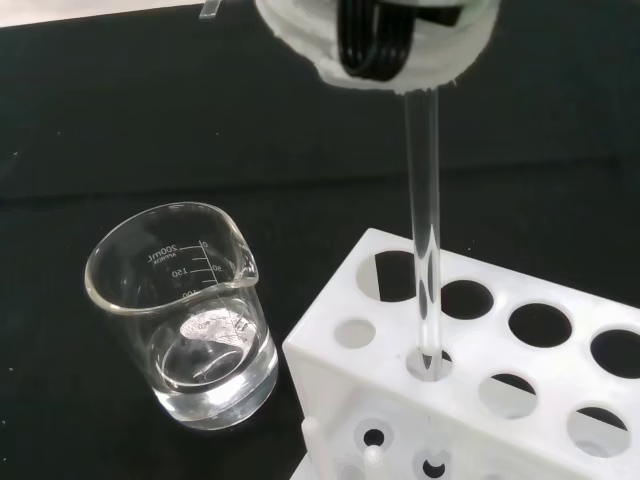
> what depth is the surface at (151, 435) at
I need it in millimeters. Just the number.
315
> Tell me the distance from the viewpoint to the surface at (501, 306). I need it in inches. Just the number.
9.1
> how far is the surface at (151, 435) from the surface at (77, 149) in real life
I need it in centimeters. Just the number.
29.6
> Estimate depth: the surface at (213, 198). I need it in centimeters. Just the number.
44.8
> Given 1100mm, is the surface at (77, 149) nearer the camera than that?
yes
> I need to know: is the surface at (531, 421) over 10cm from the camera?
yes
